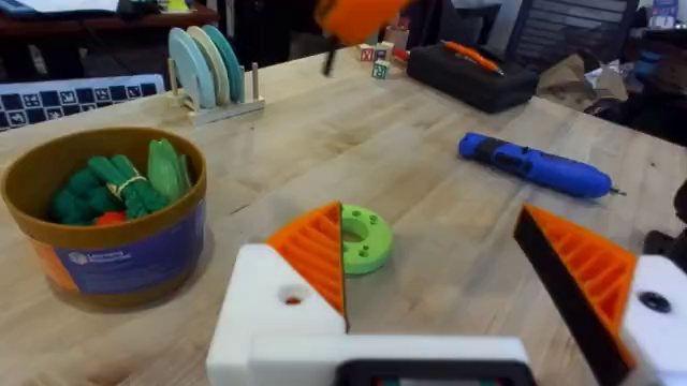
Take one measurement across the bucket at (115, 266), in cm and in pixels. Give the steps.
Physical size ≈ 15.3 cm
Opposite edges: (104, 129), (104, 306)
Size in pixels = 306 - 129 = 177 px
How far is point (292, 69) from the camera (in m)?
0.81
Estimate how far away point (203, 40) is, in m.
0.55
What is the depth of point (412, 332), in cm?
33.6
